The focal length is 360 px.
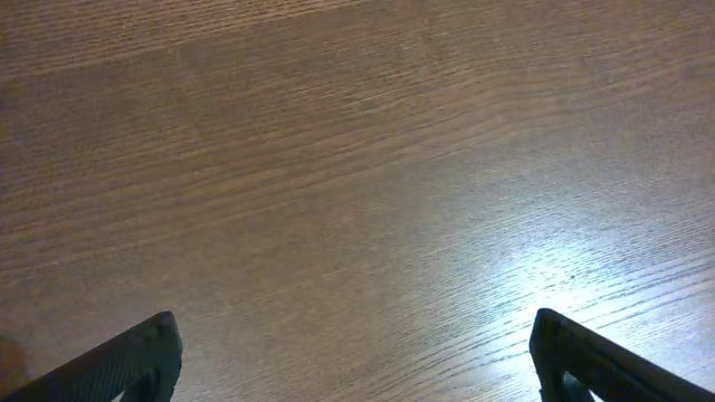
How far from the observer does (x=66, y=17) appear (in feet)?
0.634

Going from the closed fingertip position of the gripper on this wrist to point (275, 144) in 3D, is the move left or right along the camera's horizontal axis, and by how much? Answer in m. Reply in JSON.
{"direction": "left", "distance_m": 0.050}

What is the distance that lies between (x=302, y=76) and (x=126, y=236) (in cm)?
14.0

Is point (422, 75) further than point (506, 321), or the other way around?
point (506, 321)

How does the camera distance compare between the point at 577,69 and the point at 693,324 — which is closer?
the point at 577,69

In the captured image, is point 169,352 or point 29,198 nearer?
point 169,352

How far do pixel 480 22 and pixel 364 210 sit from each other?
145mm

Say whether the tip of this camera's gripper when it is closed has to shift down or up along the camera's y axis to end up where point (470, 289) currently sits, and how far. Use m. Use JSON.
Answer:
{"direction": "down", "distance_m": 0.029}

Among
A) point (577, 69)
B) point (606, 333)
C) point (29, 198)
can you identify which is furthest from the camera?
point (606, 333)

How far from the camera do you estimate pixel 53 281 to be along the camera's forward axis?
0.206m

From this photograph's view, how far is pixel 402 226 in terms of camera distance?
0.241 metres

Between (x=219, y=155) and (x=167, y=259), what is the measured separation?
0.229ft

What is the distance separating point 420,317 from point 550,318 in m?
0.172

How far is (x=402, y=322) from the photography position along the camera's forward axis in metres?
0.249

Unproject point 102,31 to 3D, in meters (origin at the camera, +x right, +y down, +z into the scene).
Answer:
(-0.141, -0.093, 0.197)

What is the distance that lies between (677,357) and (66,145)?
0.467m

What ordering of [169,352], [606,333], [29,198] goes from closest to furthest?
[169,352]
[29,198]
[606,333]

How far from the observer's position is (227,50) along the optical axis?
0.210 m

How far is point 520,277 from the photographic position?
0.262 metres

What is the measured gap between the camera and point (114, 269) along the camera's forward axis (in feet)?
0.693

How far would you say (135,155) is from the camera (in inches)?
8.15

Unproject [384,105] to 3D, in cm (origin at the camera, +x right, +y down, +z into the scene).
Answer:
(1.7, -6.1, 23.0)

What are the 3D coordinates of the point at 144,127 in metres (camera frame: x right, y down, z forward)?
(-0.122, -0.042, 0.206)

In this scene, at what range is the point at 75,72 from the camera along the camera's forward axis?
19.7 cm

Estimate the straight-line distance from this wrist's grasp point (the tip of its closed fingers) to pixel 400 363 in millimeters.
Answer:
178

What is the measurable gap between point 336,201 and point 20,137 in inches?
6.98

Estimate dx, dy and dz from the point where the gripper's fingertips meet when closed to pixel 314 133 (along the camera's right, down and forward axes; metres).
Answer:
(-0.026, -0.076, 0.129)
